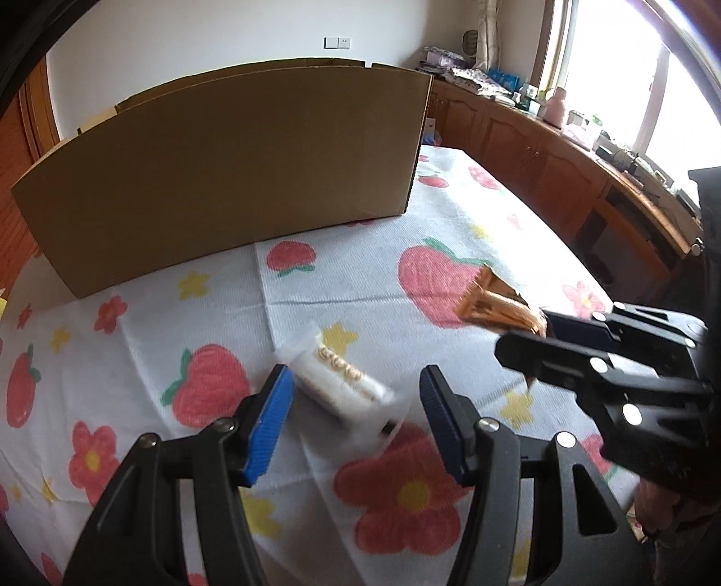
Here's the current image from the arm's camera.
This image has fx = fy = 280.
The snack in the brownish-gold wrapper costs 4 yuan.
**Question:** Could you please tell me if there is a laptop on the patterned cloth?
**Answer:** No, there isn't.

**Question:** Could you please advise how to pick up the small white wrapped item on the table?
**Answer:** Grip it gently across its narrow sides so the wrapper and contents aren't crushed.

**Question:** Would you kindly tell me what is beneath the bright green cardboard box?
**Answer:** The cardboard box is actually brown; it's on a patterned tablecloth.

**Question:** Looking at this photo, what's the depth of the white packet at x=337, y=383, in millimetres? Return JSON.
**Answer:** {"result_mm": 120}

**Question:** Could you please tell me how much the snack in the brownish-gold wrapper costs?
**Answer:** 4 yuan.

